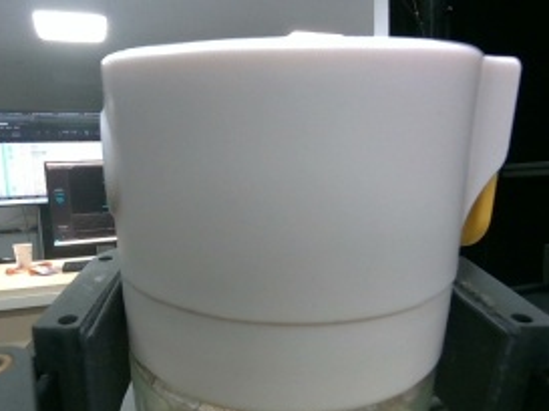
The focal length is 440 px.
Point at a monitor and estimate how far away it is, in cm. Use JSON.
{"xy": [21, 138], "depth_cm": 327.4}
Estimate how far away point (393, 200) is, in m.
0.06
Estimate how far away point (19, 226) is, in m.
3.46
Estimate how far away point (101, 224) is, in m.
1.65
